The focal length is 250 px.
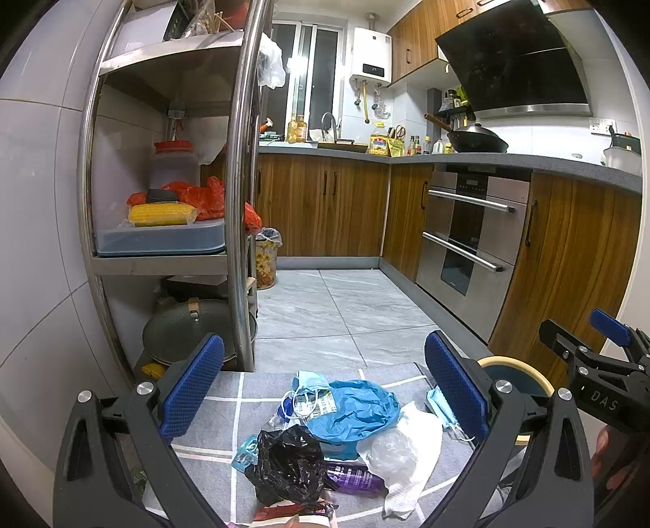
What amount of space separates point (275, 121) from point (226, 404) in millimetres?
2229

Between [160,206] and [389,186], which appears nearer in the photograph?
[160,206]

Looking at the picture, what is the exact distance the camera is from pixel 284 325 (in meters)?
1.066

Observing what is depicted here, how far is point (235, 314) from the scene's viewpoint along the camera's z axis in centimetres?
46.9

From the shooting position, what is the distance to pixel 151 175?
63.1 cm

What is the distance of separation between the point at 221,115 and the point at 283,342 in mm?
951

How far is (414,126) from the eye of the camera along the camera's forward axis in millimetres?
1789

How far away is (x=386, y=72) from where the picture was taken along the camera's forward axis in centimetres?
167.9

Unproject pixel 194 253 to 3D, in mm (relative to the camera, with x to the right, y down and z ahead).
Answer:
(-231, -21, 413)

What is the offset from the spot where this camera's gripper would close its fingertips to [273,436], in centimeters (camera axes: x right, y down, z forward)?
(-5.8, 17.2, 11.4)

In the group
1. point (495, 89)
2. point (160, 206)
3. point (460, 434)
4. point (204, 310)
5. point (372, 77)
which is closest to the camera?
point (460, 434)

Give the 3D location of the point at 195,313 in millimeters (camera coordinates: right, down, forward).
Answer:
(-323, 124, 574)

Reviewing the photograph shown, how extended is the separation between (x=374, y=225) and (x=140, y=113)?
1.517 meters

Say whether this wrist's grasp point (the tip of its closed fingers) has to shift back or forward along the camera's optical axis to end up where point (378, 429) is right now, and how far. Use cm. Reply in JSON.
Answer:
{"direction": "forward", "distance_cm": 15.3}

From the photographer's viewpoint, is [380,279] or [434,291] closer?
[434,291]

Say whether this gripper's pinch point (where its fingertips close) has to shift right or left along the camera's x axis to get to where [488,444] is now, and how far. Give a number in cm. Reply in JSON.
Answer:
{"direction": "right", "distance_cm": 4.4}

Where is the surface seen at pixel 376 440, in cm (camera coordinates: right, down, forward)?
(7.7, 24.3, 27.8)

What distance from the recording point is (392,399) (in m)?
0.364

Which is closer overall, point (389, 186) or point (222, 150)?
point (222, 150)

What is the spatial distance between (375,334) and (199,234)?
863mm

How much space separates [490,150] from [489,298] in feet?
2.577

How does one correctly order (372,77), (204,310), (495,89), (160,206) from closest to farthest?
(160,206), (204,310), (495,89), (372,77)

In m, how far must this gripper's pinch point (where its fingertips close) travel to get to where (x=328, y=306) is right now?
1.152

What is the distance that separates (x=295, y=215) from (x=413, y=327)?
3.199ft

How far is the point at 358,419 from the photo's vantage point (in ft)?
1.075

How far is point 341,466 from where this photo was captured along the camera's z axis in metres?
0.265

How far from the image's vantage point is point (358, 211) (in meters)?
1.637
